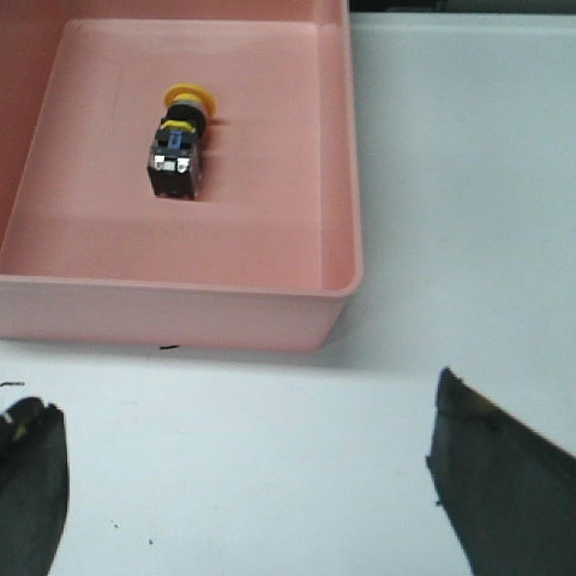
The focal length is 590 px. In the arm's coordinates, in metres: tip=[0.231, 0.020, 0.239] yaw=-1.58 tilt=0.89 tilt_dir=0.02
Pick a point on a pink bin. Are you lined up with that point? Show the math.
Pink bin: at (29, 225)
Going straight down, the gripper lands at: (267, 554)
Gap right in the picture ≈ -0.155 m
Gap up in the picture ≈ 0.208 m
Picture right, in the arm's axes = (cos(yaw), sin(yaw)) = (cos(-1.58), sin(-1.58)) = (-0.009, -1.000)
Picture up, in the arm's axes = (-sin(yaw), cos(yaw)) = (1.000, -0.009)
Move = gap right * picture right + gap up * picture up = -0.155 * (-0.009, -1.000) + 0.208 * (1.000, -0.009) = (0.209, 0.153) m
New position = tip + move = (0.231, 0.020) + (0.209, 0.153) = (0.440, 0.173) m
Length of the move = sqrt(0.209^2 + 0.153^2) = 0.259 m
Lined up (within 0.02 m)? 0.259 >= 0.02, so no
